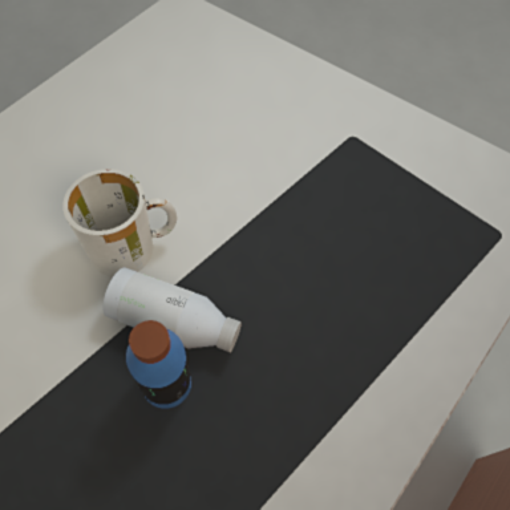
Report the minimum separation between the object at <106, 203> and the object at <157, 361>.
0.097m.
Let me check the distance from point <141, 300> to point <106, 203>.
0.125m.
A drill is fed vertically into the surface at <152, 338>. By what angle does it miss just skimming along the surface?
90°.
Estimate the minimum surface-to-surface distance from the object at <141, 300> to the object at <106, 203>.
0.008m.
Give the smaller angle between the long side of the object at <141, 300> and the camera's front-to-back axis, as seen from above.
74°.
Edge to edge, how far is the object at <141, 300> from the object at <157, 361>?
0.008m.
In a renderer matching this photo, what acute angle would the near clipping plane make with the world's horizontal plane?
30°.
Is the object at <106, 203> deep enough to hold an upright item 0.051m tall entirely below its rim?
Yes.
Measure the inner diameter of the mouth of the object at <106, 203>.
0.068m.
